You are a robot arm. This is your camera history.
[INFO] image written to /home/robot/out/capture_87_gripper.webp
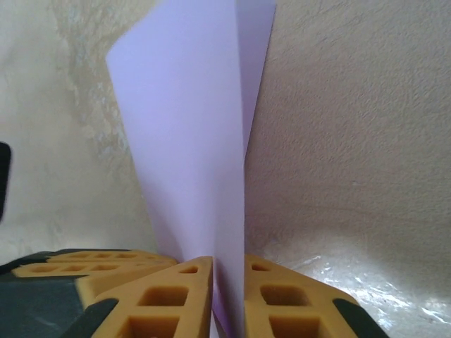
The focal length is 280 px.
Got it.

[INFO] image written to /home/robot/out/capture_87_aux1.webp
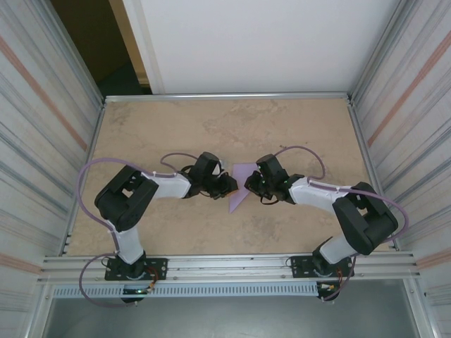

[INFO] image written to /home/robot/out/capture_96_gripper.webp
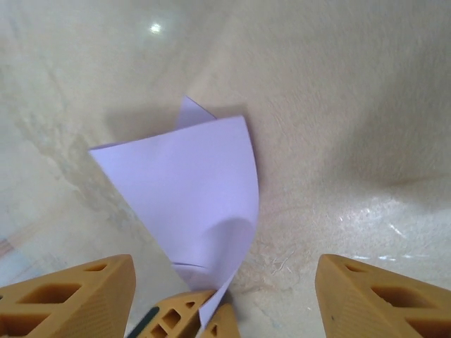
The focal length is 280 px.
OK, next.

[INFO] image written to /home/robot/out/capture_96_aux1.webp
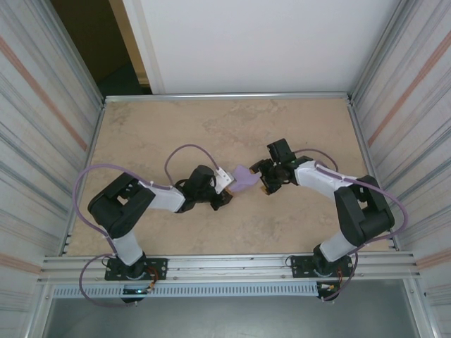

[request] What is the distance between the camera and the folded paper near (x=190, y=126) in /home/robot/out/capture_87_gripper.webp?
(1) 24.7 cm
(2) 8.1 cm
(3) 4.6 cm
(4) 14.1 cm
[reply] 4
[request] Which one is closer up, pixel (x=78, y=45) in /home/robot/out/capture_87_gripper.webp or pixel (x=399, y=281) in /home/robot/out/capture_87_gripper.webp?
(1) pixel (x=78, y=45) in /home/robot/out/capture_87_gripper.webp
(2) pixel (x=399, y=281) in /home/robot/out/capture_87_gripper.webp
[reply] 2
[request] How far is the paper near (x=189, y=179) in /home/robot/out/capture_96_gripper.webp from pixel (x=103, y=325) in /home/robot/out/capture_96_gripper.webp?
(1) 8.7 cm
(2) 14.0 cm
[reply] 1
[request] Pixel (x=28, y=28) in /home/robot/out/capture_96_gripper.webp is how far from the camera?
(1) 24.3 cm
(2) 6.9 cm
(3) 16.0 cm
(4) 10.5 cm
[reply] 3
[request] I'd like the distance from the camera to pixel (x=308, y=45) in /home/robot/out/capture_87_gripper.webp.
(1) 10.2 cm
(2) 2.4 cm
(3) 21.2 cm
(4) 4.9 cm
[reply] 1
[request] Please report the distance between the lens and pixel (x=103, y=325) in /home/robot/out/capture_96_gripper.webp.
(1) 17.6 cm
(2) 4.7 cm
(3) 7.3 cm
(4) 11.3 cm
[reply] 3
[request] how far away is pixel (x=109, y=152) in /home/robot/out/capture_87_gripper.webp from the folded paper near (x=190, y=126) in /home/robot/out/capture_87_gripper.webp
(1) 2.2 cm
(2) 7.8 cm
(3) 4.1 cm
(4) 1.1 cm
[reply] 2
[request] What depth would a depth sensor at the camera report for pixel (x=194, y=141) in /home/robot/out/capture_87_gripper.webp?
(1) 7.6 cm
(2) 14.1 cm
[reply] 2
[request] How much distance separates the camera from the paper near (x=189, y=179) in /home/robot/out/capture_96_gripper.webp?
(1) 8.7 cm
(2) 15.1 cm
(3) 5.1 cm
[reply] 2
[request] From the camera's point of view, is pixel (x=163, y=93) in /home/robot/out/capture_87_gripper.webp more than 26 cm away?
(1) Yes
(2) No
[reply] 2
